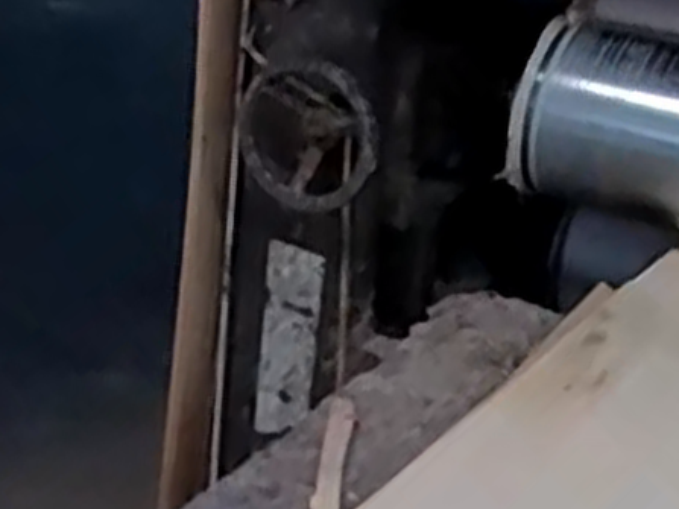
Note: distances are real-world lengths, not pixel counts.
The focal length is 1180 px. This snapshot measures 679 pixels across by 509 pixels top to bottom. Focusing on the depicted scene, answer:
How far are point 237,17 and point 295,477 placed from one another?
50.0 cm

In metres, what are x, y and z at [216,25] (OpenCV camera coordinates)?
(-0.129, -0.241, 1.236)

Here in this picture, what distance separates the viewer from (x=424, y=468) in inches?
36.31

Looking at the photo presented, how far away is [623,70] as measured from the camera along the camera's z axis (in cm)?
124.6

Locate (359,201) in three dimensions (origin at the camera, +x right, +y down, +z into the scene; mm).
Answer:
(21, -56, 1234)

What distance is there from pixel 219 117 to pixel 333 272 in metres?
0.21

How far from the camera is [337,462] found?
105.1 centimetres

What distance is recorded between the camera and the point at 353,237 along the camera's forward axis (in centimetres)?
125.2

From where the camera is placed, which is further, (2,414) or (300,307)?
(2,414)

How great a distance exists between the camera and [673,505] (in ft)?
2.89

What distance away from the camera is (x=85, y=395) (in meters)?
2.52

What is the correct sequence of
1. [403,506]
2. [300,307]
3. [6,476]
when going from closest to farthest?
1. [403,506]
2. [300,307]
3. [6,476]

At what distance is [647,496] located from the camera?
0.89 metres

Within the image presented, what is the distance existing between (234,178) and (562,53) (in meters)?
0.38

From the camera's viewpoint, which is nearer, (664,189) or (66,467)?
(664,189)

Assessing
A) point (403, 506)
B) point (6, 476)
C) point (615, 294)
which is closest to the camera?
point (403, 506)

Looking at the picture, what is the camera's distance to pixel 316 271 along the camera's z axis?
4.337ft

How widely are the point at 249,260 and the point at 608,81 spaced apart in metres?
0.44

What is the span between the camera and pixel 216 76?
1266mm

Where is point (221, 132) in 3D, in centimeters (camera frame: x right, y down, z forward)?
(-13.1, -13.4, 129.8)

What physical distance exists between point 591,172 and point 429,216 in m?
0.21

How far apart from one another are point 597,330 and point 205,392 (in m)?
0.52

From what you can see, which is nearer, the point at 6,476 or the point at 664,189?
the point at 664,189
